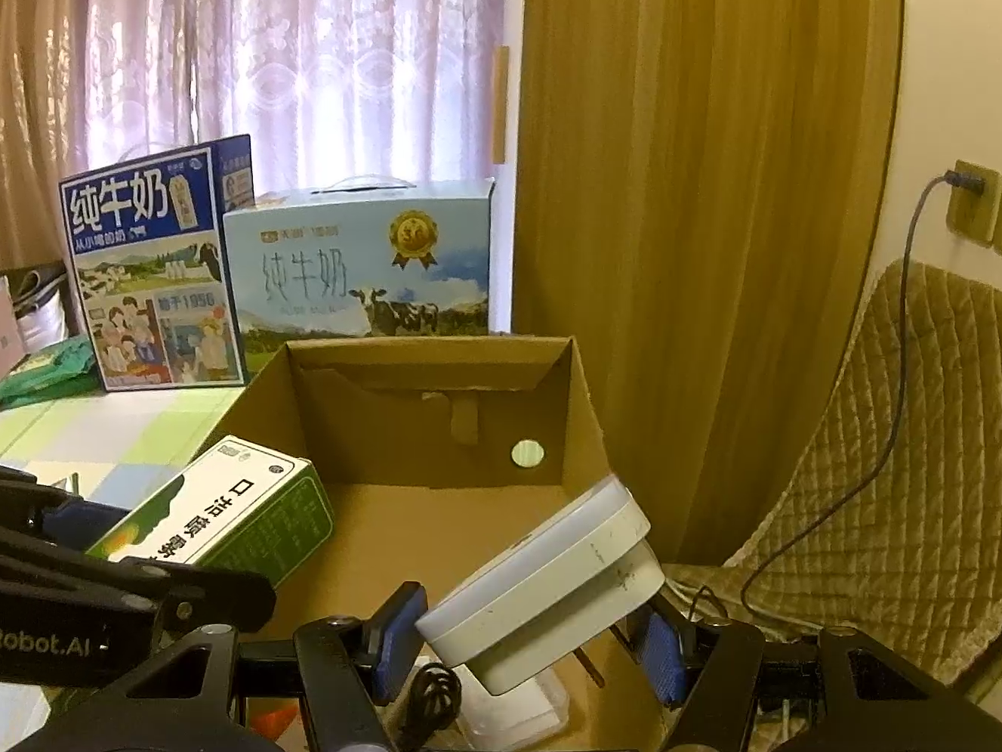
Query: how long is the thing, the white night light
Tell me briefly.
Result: That's around 51 mm.
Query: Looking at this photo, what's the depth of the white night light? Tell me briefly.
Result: About 113 mm from the camera.
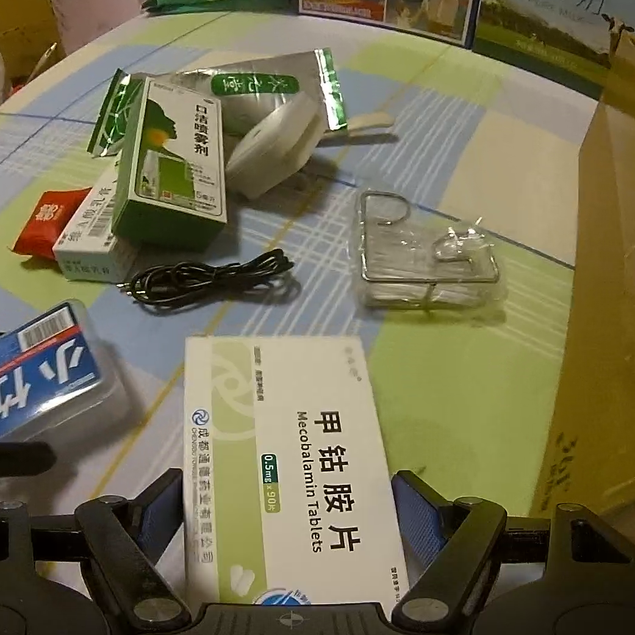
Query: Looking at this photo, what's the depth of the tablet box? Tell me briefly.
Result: About 130 mm from the camera.
